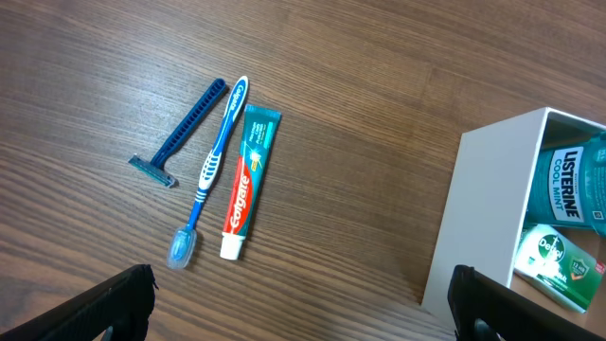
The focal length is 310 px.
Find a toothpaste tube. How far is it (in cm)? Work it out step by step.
Pixel: (261, 118)
Edges: (226, 259), (264, 108)
Apparent span = sqrt((264 - 226)^2 + (259 - 108)^2) = 156 px
Actual span ≈ 14.4 cm
Distance from the camera = focal length * actual span / apparent span = 310 * 14.4 / 156 = 28.6 cm
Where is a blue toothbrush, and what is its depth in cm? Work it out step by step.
Pixel: (186, 236)
Edges: (174, 268), (244, 76)
Apparent span = sqrt((244 - 174)^2 + (268 - 76)^2) = 204 px
Actual span ≈ 18.8 cm
Distance from the camera = focal length * actual span / apparent span = 310 * 18.8 / 204 = 28.6 cm
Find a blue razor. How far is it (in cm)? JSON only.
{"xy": [152, 167], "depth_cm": 27.7}
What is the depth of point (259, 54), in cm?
30.8
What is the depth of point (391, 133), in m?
0.316
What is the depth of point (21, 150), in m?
0.276
